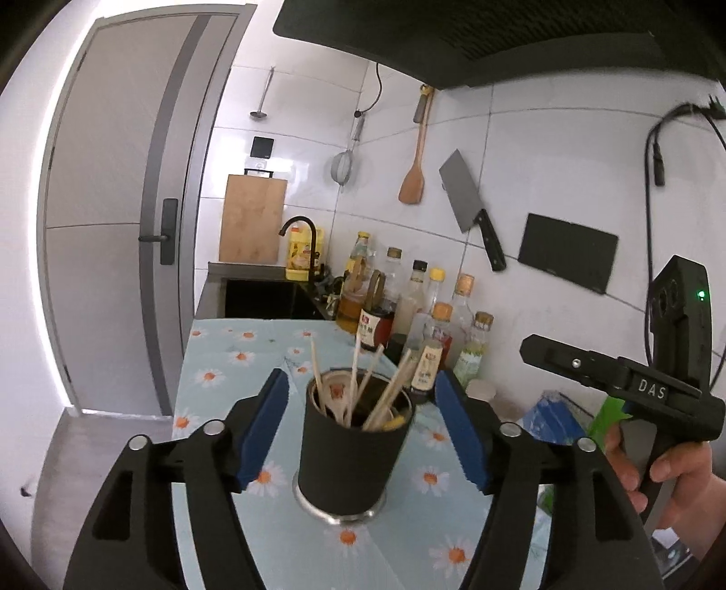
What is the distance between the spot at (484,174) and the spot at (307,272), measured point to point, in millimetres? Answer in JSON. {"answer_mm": 832}
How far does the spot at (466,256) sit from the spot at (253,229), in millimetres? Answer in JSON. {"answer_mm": 871}
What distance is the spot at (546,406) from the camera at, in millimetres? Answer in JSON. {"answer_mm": 341}
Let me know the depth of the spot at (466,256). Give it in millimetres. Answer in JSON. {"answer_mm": 544}
